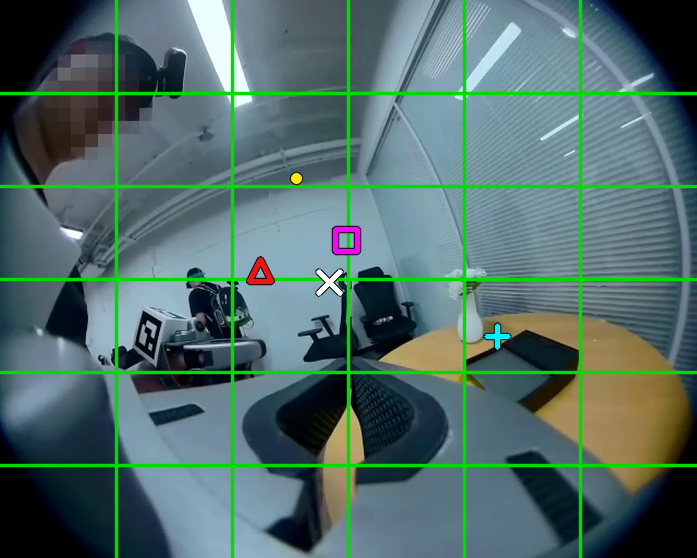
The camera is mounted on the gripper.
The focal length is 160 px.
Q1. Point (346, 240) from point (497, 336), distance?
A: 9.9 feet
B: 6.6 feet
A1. B

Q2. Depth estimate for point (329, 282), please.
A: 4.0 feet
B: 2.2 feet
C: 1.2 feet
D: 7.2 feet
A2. D

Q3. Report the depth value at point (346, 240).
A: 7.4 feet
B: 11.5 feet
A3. A

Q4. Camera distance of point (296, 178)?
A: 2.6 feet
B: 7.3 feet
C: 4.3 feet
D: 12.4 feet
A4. B

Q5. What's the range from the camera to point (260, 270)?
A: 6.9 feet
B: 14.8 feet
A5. A

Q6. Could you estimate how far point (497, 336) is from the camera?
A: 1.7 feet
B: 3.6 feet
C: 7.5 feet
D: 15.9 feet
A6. A

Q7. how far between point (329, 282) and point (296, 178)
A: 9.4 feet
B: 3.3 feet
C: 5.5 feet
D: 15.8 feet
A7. C

